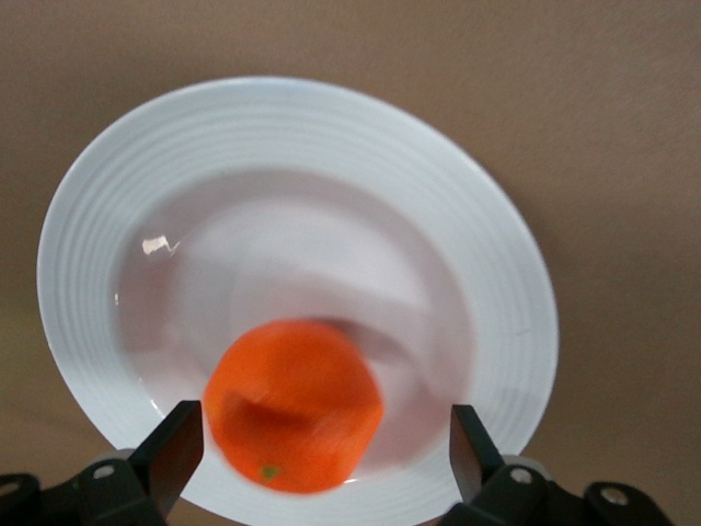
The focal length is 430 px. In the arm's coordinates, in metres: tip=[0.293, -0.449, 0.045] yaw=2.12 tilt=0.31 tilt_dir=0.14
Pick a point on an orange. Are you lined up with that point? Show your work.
Orange: pixel (294, 404)
Where the gripper would land: (327, 428)
Error right in the picture ≈ -0.010 m
Error up in the picture ≈ 0.018 m
Picture right, in the arm's axes = (cos(yaw), sin(yaw)) = (cos(2.12), sin(2.12)) = (-0.522, 0.853)
Picture up, in the arm's axes = (-sin(yaw), cos(yaw)) = (-0.853, -0.522)
Move = error right · picture right + error up · picture up = -0.010 · (-0.522, 0.853) + 0.018 · (-0.853, -0.522) = (-0.010, -0.018) m
Target = tip + move = (0.293, -0.449) + (-0.010, -0.018) = (0.283, -0.467) m
Length of the move = √((-0.010)² + (-0.018)²) = 0.021 m
Lined up (within 0.02 m)? 0.021 ≥ 0.02, so no
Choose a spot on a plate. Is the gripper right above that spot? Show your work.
Plate: pixel (482, 264)
Where the gripper would land: (327, 428)
Error right in the picture ≈ 0.055 m
Error up in the picture ≈ 0.061 m
Picture right, in the arm's axes = (cos(yaw), sin(yaw)) = (cos(2.12), sin(2.12)) = (-0.522, 0.853)
Picture up, in the arm's axes = (-sin(yaw), cos(yaw)) = (-0.853, -0.522)
Move = error right · picture right + error up · picture up = 0.055 · (-0.522, 0.853) + 0.061 · (-0.853, -0.522) = (-0.081, 0.015) m
Target = tip + move = (0.293, -0.449) + (-0.081, 0.015) = (0.212, -0.434) m
Length of the move = √((-0.081)² + 0.015²) = 0.082 m
Lined up (within 0.02 m)? 0.082 ≥ 0.02, so no
